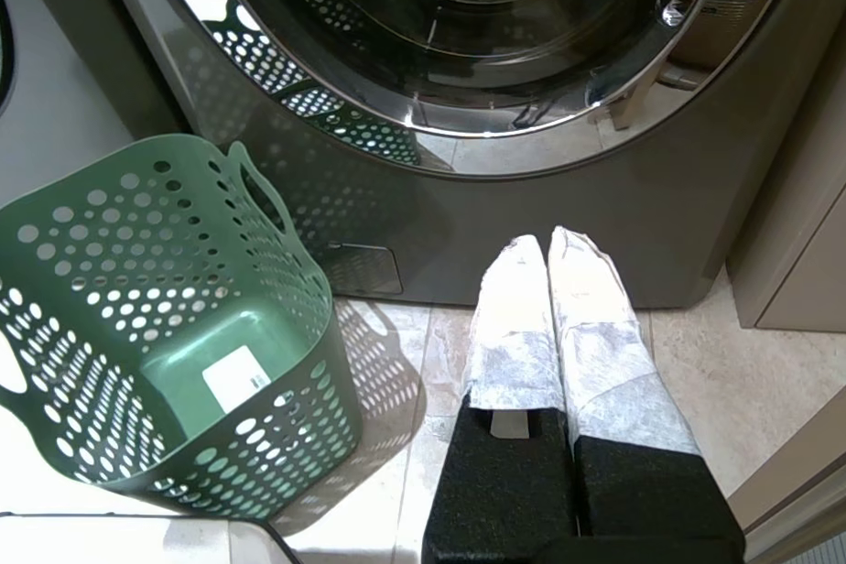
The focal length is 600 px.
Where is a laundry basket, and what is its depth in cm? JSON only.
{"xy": [154, 295], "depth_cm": 79.6}
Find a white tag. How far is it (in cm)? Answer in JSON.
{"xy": [235, 377], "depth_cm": 83.4}
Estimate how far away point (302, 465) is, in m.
0.67
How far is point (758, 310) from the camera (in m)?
0.84
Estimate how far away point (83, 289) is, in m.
0.72
